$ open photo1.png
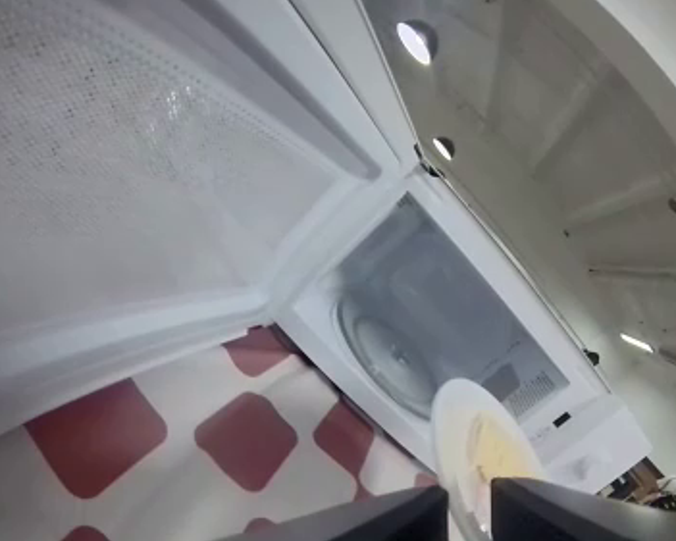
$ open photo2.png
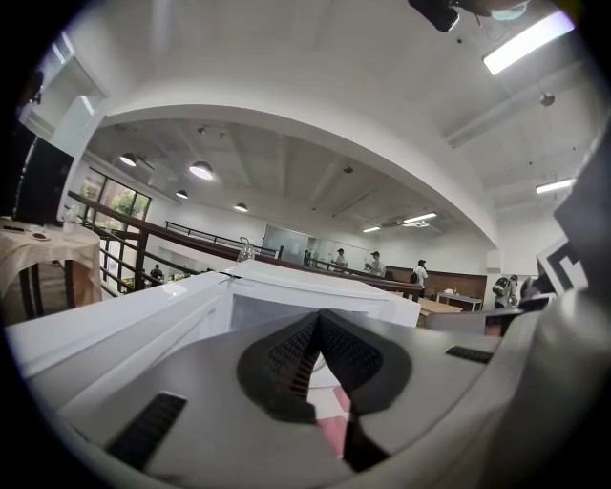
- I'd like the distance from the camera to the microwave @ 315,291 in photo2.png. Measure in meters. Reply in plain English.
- Looks like 0.25 m.
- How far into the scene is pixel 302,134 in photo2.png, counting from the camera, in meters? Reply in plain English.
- Depth: 1.17 m.
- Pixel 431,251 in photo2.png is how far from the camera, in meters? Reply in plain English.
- Roughly 3.96 m from the viewpoint.
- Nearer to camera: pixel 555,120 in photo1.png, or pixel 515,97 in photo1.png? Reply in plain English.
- That would be pixel 555,120 in photo1.png.
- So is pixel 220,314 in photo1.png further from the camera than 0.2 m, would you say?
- Yes.
